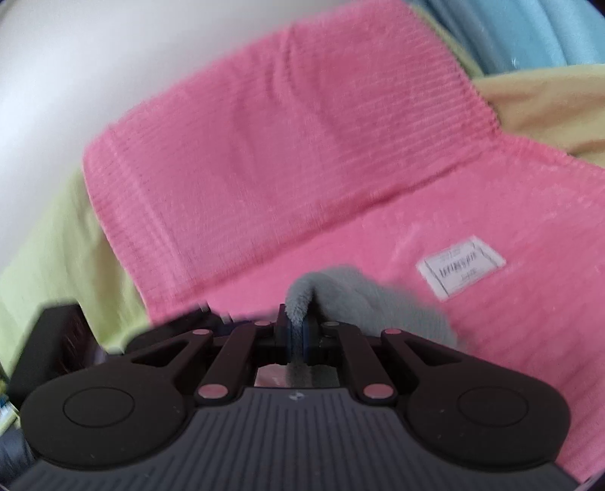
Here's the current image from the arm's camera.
Query: Which is closer to where the photo was taken from, the spot at (459, 144) or the spot at (93, 254)?
Result: The spot at (459, 144).
Query: Which is closer to where the photo was taken from, the spot at (354, 133) or the spot at (377, 267)?
Result: The spot at (377, 267).
Query: Which is closer to where the photo was taken from, the spot at (231, 240) or the spot at (461, 357)?
Result: The spot at (461, 357).
Query: Judging from the image, how far is the spot at (368, 249) from the spot at (231, 240)? (Unit: mm)
Result: About 262 mm.
Query: Depth reading at the spot at (368, 249)? (Unit: mm)
Result: About 393 mm.
Query: How far is it from the spot at (461, 357) over to the spot at (459, 144)? (Unit: mm)
Result: About 553 mm.
